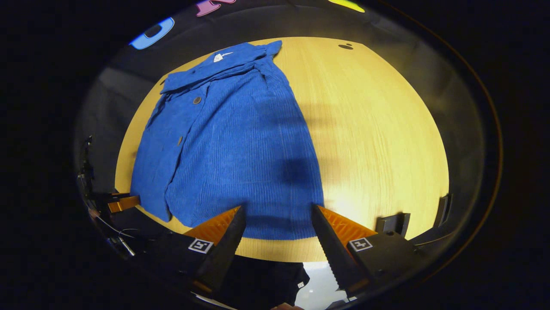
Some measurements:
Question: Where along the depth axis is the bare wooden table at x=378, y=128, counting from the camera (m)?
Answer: 0.167 m

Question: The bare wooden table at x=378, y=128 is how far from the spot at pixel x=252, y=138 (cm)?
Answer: 19.5 cm

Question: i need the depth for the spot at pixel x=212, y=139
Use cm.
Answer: 20.7 cm

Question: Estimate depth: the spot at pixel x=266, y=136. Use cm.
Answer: 18.7 cm

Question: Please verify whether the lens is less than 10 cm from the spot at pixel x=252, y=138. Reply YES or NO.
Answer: NO

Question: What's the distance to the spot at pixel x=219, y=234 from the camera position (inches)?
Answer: 3.4 in

